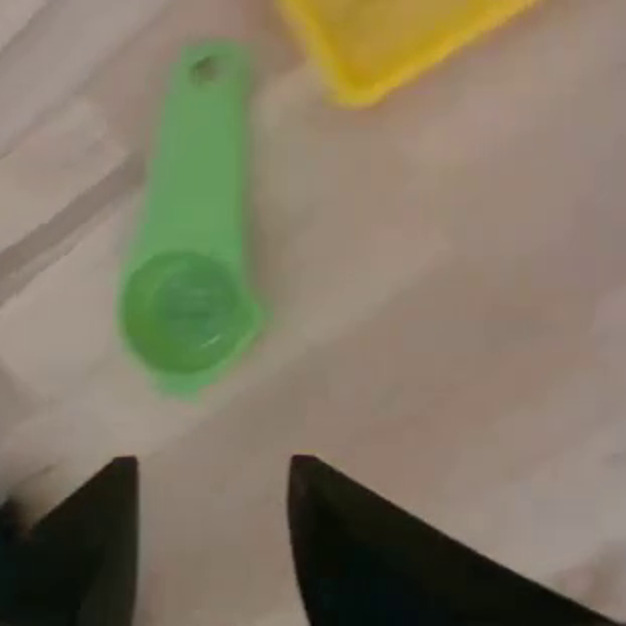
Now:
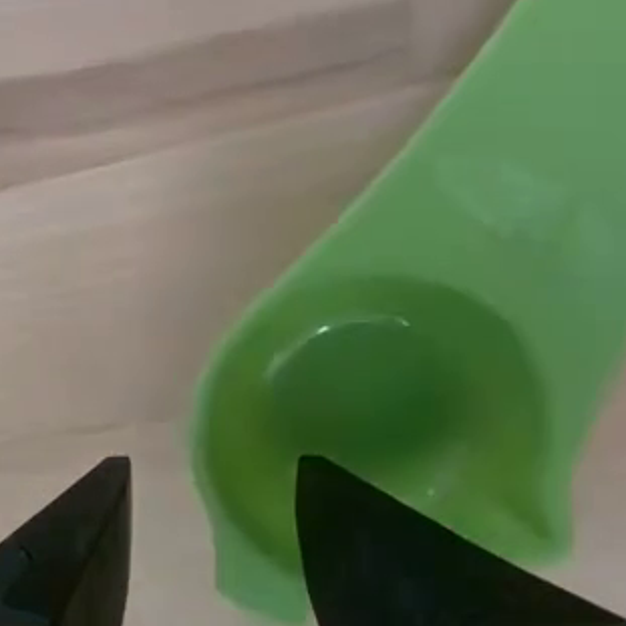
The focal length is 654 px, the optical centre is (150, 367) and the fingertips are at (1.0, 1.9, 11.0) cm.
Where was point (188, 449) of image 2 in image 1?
[131, 353]
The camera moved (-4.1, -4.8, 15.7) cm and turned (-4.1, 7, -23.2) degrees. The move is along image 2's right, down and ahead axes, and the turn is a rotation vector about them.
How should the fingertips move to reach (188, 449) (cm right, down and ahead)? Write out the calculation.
Match in image 1: (131, 353)
Lens distortion: small
With the camera's turn undone = (131, 353) rotated by (4.1, -7, 23.2) degrees = (69, 284)
Shift in y = 284 - 449 = -165 px
Pixels from centre = 284 - 367 = -83 px
Depth = (focal length * move down - pixels from centre * move ahead) / shift = (654 * (-4.8) - (-83) * 15.7) / (-165) = (-3139.2 - (-1303.1)) / (-165) = -1836.1 / (-165) = 11.1 cm
Right of the camera = (x - centre x) * depth / focal length = (188 - 150) * 11.1 / 654 = 0.6 cm
Down from the camera = (y - centre y) * depth / focal length = (449 - 367) * 11.1 / 654 = 1.4 cm
Offset = (right, down, depth) - fingertips = (0.6, 1.4, 11.1) - (1.0, 1.9, 11.0) = (-0.4, -0.5, 0.1) cm
Would closing now pinch that exact spot? yes
